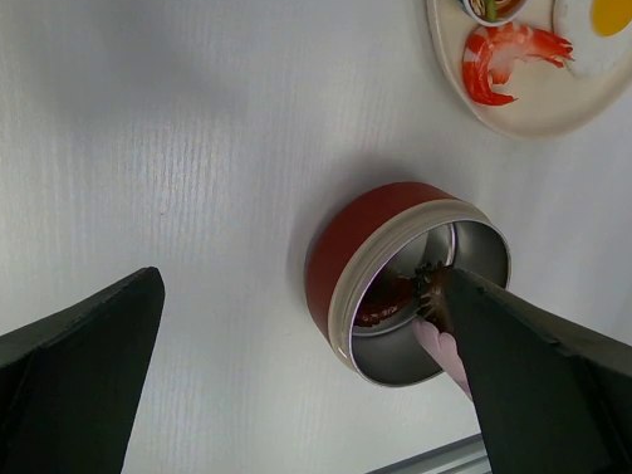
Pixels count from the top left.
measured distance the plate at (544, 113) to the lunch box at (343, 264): 0.173 meters.
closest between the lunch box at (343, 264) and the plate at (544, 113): The lunch box.
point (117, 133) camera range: 0.209 meters.
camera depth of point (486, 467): 0.516 meters.
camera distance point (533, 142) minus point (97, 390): 0.224 meters.
